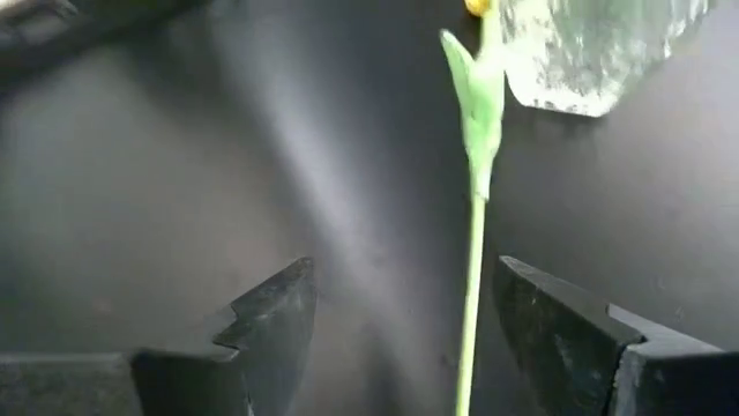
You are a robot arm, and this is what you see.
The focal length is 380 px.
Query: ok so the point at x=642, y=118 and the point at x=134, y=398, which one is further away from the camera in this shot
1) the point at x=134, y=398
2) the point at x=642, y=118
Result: 2) the point at x=642, y=118
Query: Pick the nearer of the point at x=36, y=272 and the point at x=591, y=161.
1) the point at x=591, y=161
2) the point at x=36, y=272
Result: 1) the point at x=591, y=161
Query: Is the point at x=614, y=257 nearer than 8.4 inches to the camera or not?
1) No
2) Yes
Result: 2) Yes
